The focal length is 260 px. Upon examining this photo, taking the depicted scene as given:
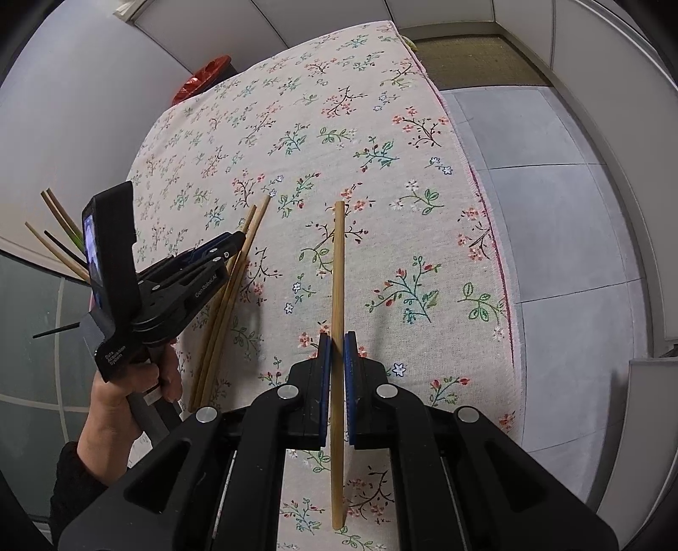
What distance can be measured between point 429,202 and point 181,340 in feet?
0.951

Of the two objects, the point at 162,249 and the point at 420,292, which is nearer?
the point at 420,292

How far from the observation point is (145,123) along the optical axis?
55.2cm

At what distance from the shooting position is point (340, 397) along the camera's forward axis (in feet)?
0.390

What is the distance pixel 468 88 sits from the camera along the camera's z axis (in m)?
0.529

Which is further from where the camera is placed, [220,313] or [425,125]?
[220,313]

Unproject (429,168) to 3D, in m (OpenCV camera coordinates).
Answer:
(0.072, -0.086, 0.186)

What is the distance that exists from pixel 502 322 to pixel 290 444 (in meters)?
0.141

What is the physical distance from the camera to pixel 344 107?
243 mm

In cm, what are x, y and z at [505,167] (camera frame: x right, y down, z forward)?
(36.7, -24.1, 45.3)

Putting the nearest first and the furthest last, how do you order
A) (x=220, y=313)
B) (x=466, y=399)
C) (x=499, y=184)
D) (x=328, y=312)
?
(x=466, y=399), (x=328, y=312), (x=220, y=313), (x=499, y=184)

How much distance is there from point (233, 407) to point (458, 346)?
197 mm

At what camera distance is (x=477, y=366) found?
0.139 metres

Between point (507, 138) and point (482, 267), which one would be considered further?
point (507, 138)

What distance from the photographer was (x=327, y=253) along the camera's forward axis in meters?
0.204

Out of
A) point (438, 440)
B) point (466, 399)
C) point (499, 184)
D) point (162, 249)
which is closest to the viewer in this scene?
point (438, 440)

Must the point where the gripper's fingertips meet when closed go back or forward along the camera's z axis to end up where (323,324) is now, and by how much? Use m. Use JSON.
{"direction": "forward", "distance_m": 0.061}

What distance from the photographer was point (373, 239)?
192 mm

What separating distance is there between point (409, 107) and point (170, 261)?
0.273 metres

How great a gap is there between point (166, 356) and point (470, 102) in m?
0.798

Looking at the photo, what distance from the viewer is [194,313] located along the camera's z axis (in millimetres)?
148

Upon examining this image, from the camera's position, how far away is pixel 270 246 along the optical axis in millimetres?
232

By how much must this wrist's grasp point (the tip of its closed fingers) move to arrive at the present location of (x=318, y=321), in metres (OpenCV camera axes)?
(-0.017, -0.003, 0.063)

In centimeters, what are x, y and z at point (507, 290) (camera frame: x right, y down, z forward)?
(11.0, 0.9, 14.6)

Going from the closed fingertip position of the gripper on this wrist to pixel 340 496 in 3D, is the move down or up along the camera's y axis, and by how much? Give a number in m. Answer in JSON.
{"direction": "down", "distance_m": 0.086}

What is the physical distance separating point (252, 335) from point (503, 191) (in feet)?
1.741

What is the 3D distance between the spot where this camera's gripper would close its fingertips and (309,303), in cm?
7.6
